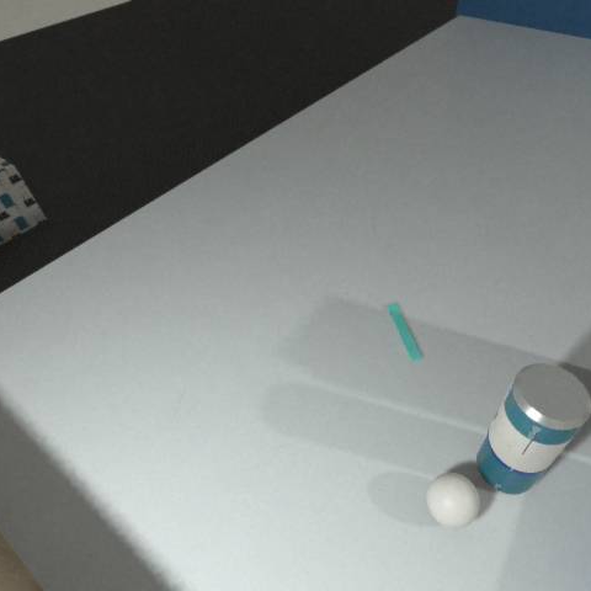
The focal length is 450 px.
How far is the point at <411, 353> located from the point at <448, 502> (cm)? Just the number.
17.3
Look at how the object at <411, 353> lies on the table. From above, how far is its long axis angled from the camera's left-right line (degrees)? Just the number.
79
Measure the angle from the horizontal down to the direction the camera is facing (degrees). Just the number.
47
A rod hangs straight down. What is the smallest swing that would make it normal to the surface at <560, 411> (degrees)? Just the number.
0
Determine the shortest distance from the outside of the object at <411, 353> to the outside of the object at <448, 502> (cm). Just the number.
13.4
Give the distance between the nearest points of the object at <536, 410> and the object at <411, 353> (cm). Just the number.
10.8
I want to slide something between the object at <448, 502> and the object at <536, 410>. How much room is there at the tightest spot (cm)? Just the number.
2.1
